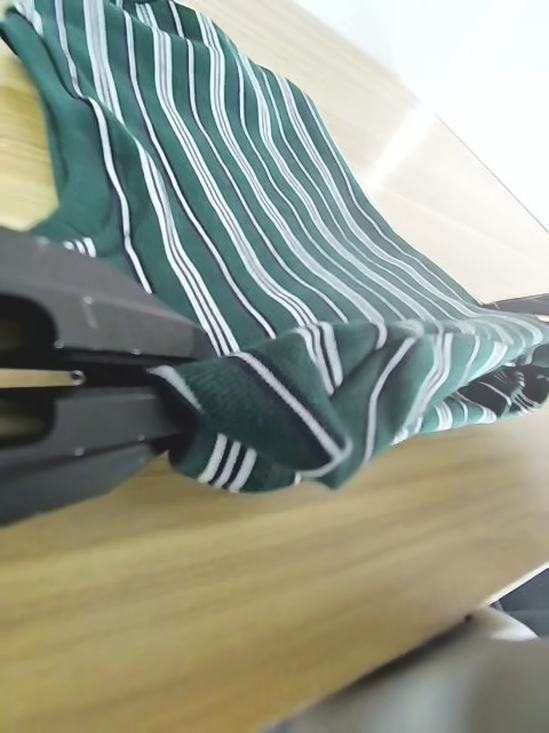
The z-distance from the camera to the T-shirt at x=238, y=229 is 7.4 in.
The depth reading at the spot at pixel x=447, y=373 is 4.1 in.
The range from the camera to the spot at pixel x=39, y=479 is 2.0 in.
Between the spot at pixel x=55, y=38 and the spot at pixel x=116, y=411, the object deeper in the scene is the spot at pixel x=55, y=38.
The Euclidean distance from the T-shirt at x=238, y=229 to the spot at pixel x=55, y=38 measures 5.7 in.
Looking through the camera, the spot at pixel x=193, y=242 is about 6.3 in away.
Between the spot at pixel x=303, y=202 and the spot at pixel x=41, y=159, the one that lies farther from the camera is the spot at pixel x=303, y=202.
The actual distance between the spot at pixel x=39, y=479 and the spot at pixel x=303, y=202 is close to 9.6 in.
